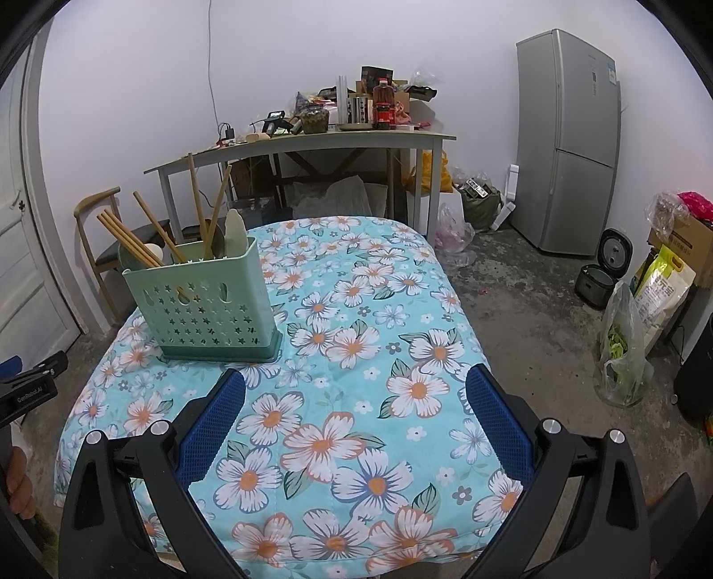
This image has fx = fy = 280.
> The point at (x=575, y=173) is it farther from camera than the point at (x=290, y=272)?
Yes
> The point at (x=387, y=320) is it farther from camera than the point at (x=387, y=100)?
No
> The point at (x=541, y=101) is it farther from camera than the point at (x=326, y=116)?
Yes
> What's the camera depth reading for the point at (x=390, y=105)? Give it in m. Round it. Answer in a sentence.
I'd estimate 1.06 metres.
